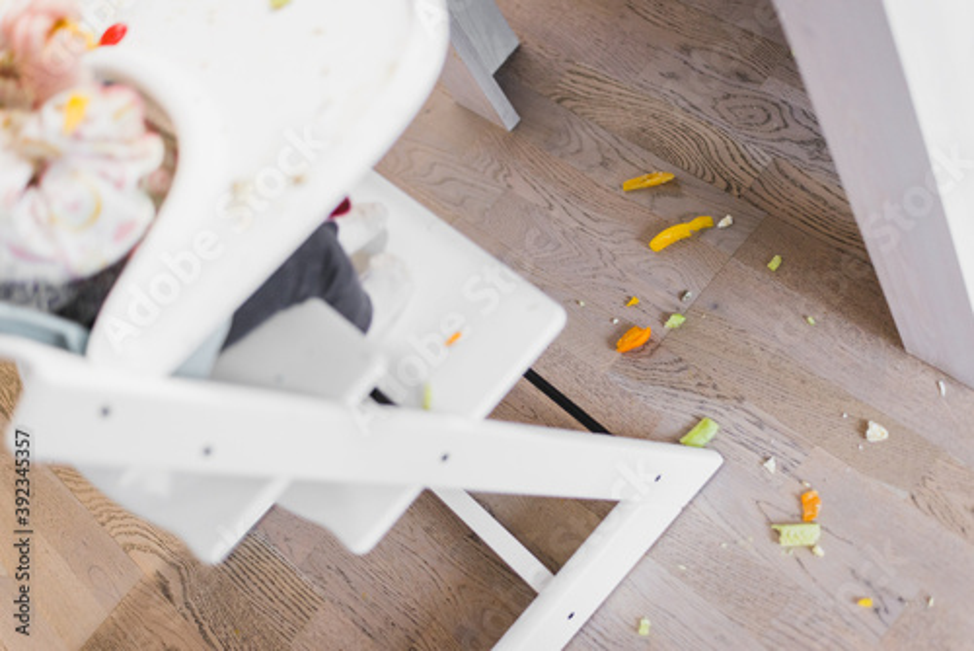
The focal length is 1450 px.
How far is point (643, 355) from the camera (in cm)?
155.1
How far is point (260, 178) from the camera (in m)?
1.016
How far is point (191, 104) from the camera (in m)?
1.044
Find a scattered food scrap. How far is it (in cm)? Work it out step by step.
Position in the image: (678, 232)
Endpoints: (649, 246), (711, 217)
Size in the image = √((711 − 649)² + (246 − 217)²) = 68 px
Real size ≈ 7.5 cm
Depth = focal length × real size ÷ size in the image = 1450 × 7.5 ÷ 68 = 159.9 cm
